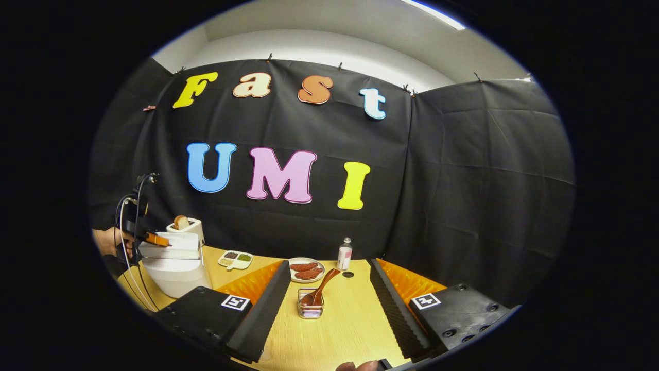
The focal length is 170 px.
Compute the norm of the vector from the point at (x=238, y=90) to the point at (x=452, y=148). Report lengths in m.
1.325 m
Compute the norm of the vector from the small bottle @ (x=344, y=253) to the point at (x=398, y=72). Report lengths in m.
1.708 m
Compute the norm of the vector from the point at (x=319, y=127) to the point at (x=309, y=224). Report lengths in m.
0.624 m
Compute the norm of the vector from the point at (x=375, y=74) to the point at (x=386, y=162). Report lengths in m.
0.879 m
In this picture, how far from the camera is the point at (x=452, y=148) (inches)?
29.0 in
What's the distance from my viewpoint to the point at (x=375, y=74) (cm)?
101.4 cm
